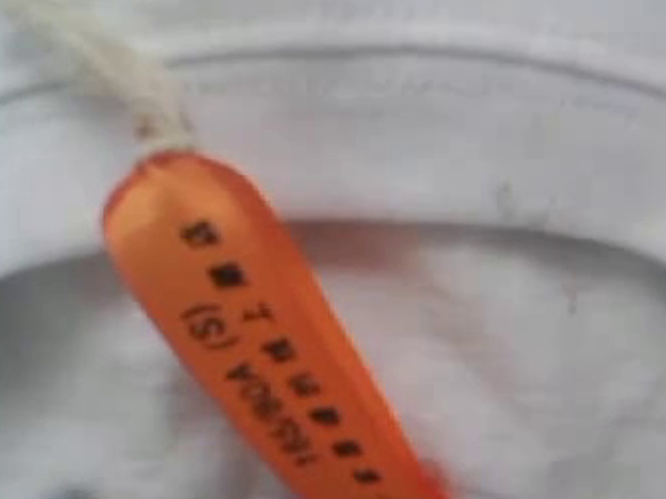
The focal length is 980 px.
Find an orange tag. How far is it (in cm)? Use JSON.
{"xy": [205, 255], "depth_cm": 9.9}
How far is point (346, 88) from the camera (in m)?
0.097
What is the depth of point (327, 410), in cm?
10.9
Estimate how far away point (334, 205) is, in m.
0.099
